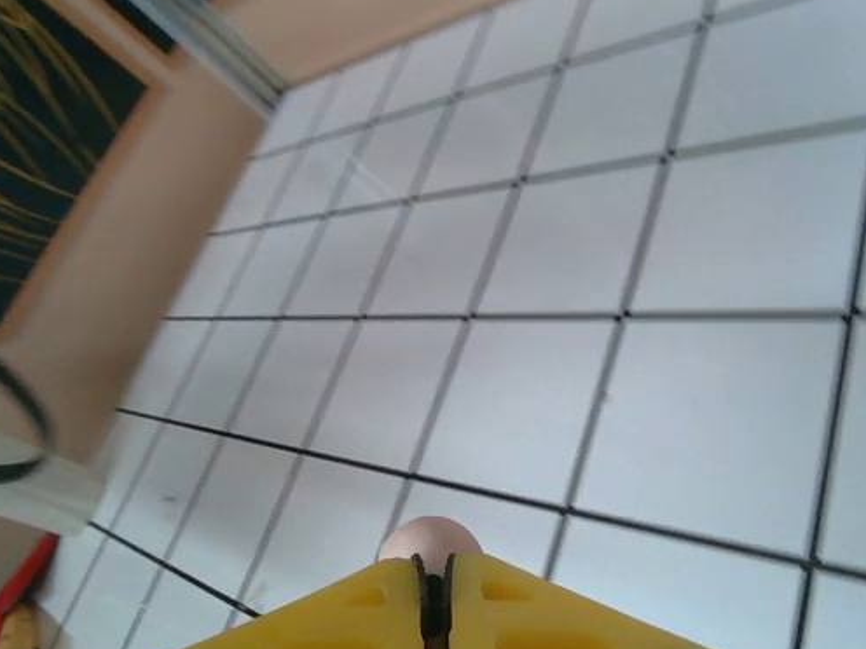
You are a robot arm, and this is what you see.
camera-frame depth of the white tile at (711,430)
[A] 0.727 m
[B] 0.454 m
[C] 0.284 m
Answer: C
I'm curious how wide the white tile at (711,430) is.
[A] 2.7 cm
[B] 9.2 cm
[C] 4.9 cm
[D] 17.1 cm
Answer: B
